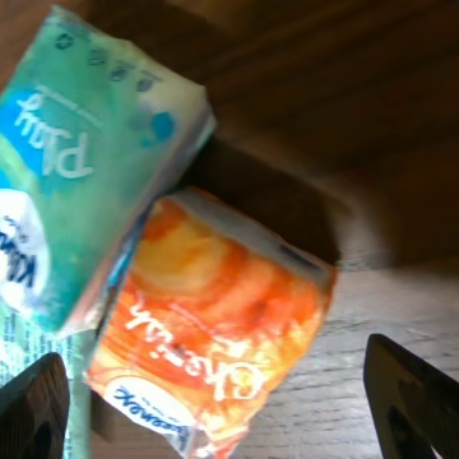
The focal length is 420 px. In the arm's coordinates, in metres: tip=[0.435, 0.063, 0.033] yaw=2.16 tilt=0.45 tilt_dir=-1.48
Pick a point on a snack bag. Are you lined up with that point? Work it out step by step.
Snack bag: pixel (222, 304)
Where the gripper would land: (222, 352)
Gap right in the picture ≈ 0.000 m
Gap up in the picture ≈ 0.013 m
Picture right, in the arm's axes = (cos(yaw), sin(yaw)) = (cos(2.16), sin(2.16)) = (-0.556, 0.831)
Picture up, in the arm's axes = (-sin(yaw), cos(yaw)) = (-0.831, -0.556)
Move = gap right × picture right + gap up × picture up = 0.000 × (-0.556, 0.831) + 0.013 × (-0.831, -0.556) = (-0.011, -0.007) m
Goal = tip + move = (0.435, 0.063) + (-0.011, -0.007) = (0.424, 0.056) m
Length of the move = √((-0.011)² + (-0.007)²) = 0.013 m
Lined up (within 0.02 m)? 0.013 < 0.02, so yes
